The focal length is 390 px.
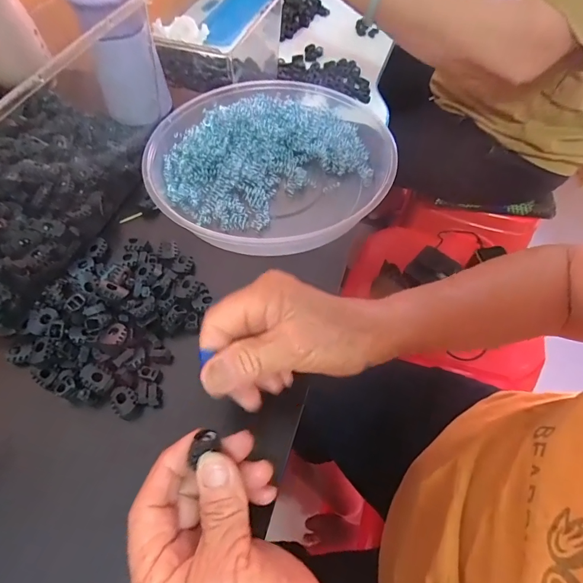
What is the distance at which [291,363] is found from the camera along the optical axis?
218 millimetres

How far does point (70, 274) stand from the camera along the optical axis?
1.075ft

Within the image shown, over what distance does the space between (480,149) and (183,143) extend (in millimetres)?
519

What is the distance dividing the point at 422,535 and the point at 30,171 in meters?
0.427

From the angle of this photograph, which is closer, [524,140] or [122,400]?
[122,400]

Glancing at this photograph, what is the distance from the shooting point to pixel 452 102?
2.274 ft

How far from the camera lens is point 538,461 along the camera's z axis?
0.239 metres

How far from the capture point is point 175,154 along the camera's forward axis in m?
0.397

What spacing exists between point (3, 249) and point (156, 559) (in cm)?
25.4

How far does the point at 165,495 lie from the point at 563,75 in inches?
27.39

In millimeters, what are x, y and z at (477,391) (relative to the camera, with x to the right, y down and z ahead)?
(218, 117, 454)

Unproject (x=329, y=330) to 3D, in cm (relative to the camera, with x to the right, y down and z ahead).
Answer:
(2.1, 2.2, 21.7)

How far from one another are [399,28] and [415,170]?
0.295 metres

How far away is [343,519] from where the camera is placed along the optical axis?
0.724 metres

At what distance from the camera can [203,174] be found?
396 millimetres

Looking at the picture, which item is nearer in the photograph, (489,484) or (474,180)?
(489,484)

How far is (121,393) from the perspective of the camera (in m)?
0.272

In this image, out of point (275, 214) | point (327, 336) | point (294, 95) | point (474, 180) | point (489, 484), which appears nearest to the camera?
point (327, 336)

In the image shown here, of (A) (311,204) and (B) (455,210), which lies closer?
(A) (311,204)

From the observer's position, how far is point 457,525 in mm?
263

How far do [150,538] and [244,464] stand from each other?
2.19 inches

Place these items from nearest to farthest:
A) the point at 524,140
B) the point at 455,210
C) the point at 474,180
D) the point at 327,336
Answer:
the point at 327,336 → the point at 524,140 → the point at 474,180 → the point at 455,210

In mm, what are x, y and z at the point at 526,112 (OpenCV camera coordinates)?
(363, -277, 598)
